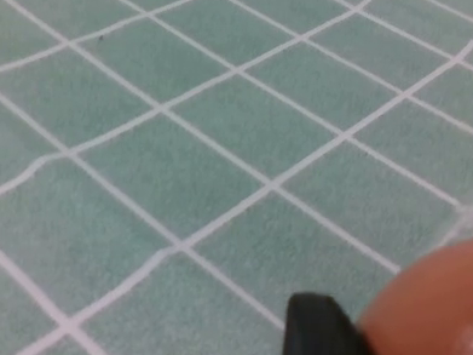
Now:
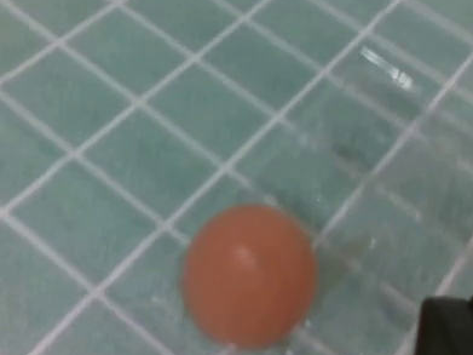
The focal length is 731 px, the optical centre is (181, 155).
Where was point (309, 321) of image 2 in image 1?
out of view
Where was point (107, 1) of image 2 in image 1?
[224, 72]
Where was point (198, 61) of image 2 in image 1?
[352, 142]
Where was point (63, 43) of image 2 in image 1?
[168, 112]
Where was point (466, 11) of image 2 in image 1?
out of view
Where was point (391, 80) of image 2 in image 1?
out of view
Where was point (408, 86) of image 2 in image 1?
out of view
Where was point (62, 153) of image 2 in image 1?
[166, 244]
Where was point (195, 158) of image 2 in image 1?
[364, 263]
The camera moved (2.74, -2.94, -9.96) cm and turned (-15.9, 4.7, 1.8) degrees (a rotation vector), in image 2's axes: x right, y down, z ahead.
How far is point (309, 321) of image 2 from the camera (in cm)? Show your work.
In image 1: out of view, so can't triangulate
Depth by eye ~ 27.1 cm
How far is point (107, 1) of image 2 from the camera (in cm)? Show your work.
In image 1: (224, 72)
Lens distortion: small
Corrected for the turn = (224, 72) rotated by (15.9, -4.7, -1.8) degrees = (158, -146)
Parallax in y = -146 - 1 = -147 px
Pixels from centre = -146 - 155 = -301 px
Depth = (focal length * move down - pixels from centre * move ahead) / parallax = (731 * (-2.94) - (-301) * (-9.96)) / (-147) = (-2149.14 - 2997.96) / (-147) = -5147.1 / (-147) = 35.0 cm
